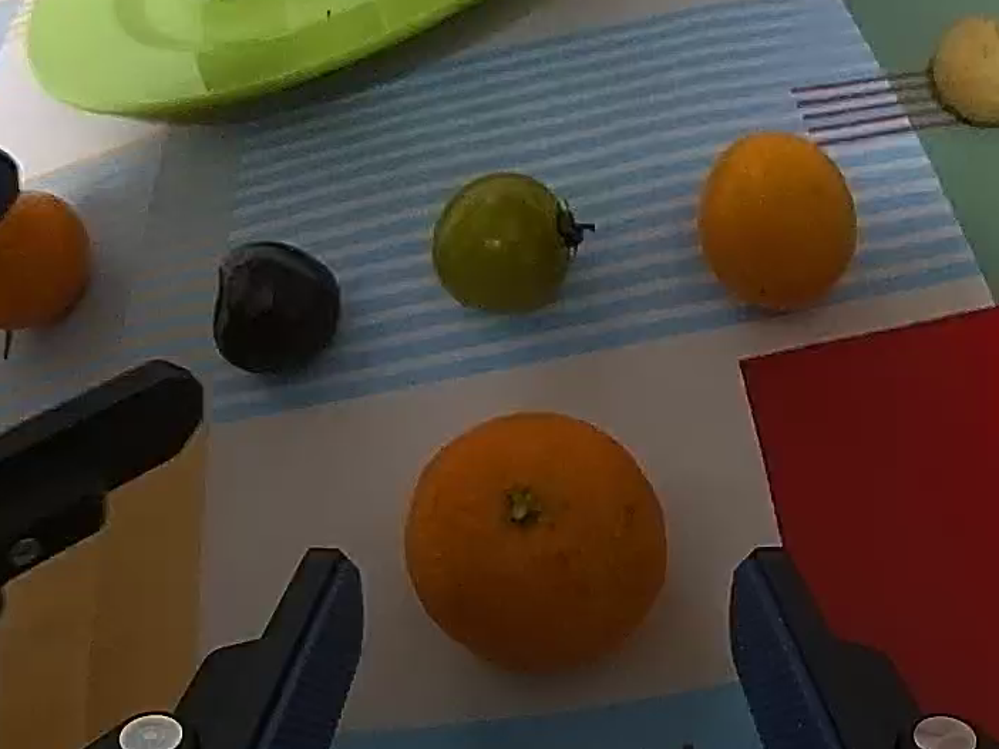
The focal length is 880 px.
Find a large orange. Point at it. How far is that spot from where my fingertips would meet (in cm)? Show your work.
Where the fingertips would meet: pixel (553, 572), depth: about 12.9 cm
Large orange: pixel (535, 524), depth: about 12.2 cm
Forward = object depth - fingertip depth = 12.2 - 12.9 = -0.7 cm
Right of the fingertips: about -0.3 cm
Down from the fingertips: about -0.9 cm
Straight-line distance = sqrt(forward^2 + right^2 + down^2) = sqrt((-0.7)^2 + (-0.3)^2 + (-0.9)^2) = 1.2 cm
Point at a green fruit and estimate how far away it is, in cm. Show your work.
Position in the image: (504, 242)
Opposite edges: (473, 307), (535, 179)
Apparent span = sqrt((535 - 473)^2 + (307 - 179)^2) = 142 px
Real span: about 2.8 cm
Depth = focal length * real span / apparent span = 880 * 2.8 / 142 = 17.4 cm
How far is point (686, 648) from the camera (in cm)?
13.9
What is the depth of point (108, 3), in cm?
26.7
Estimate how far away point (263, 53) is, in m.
0.226
